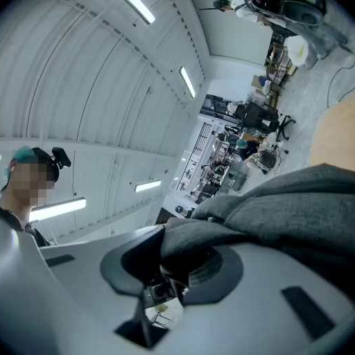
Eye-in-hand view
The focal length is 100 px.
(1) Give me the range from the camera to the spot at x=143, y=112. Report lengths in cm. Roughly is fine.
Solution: About 191 cm from the camera.
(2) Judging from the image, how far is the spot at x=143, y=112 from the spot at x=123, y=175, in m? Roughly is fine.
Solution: My estimate is 1.44 m.
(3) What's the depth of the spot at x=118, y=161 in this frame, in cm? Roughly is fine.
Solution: 194 cm, roughly.
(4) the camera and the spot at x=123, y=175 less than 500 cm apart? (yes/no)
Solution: yes
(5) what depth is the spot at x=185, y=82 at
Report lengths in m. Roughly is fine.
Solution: The depth is 2.04 m.
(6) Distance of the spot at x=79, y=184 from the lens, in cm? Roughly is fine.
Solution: It's roughly 137 cm from the lens.
